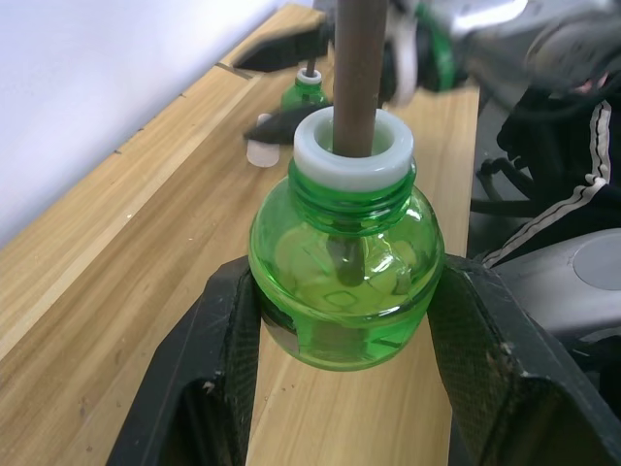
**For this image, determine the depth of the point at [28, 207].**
approx. 254 mm

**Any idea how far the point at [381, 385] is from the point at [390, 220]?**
approx. 170 mm

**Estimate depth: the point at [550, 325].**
approx. 334 mm

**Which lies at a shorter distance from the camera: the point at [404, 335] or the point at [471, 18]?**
the point at [404, 335]

